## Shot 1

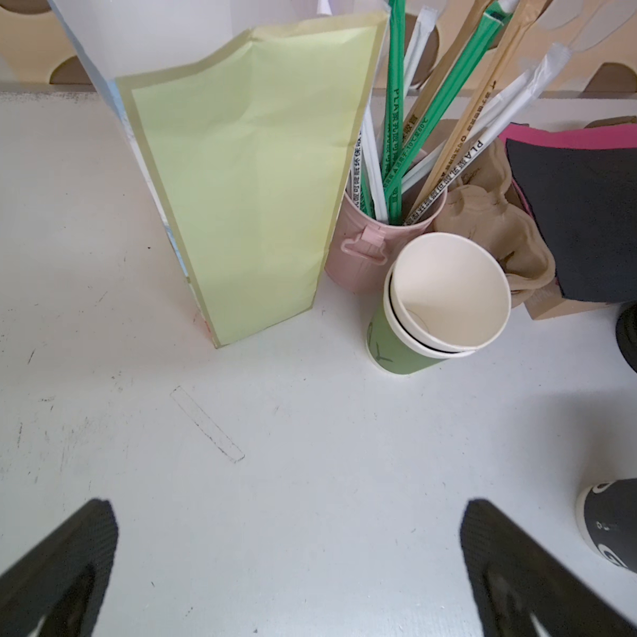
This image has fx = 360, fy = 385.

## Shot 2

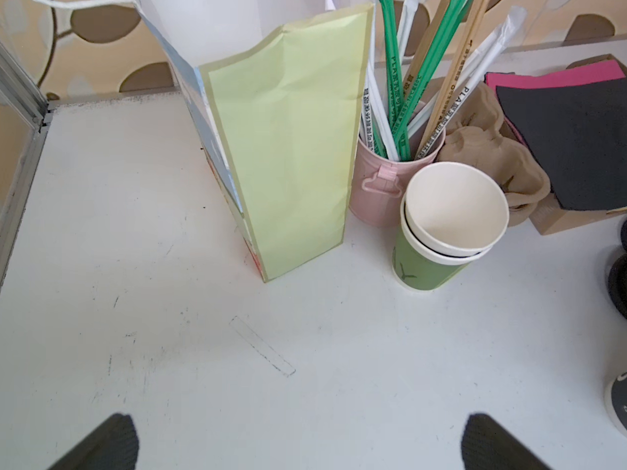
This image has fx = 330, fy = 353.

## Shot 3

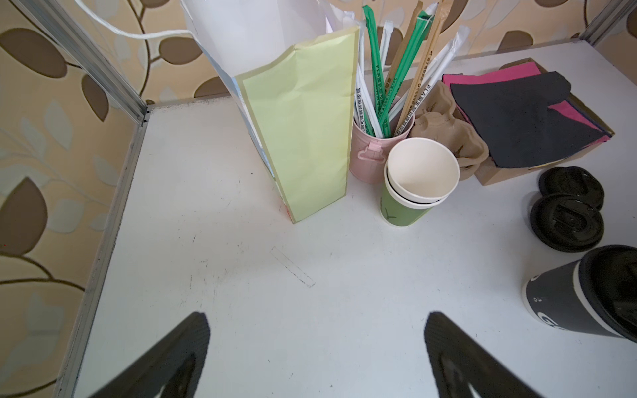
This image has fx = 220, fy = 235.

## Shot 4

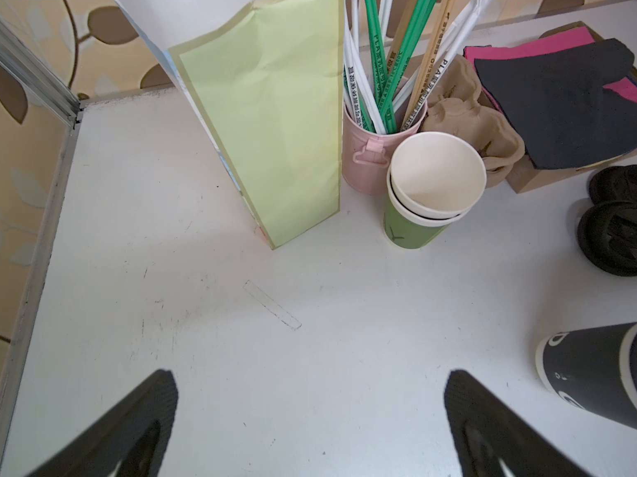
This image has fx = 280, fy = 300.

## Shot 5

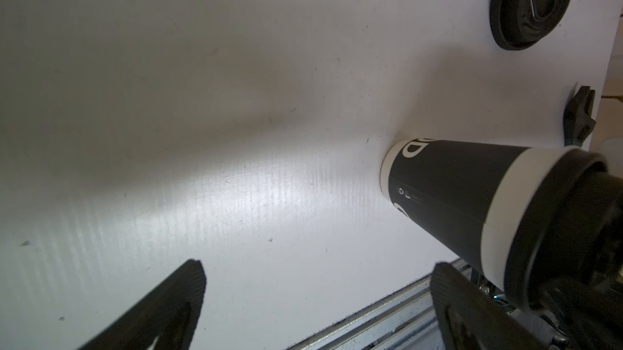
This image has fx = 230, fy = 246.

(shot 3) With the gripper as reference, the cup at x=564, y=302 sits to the right.
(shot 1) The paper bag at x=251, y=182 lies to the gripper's left.
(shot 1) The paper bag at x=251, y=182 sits 18.3 centimetres from the camera.
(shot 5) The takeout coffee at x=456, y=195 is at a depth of 14.1 centimetres.
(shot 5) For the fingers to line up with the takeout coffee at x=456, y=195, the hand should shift 8.4 centimetres right.
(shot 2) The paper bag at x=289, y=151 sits 19.3 centimetres from the gripper's fingertips.
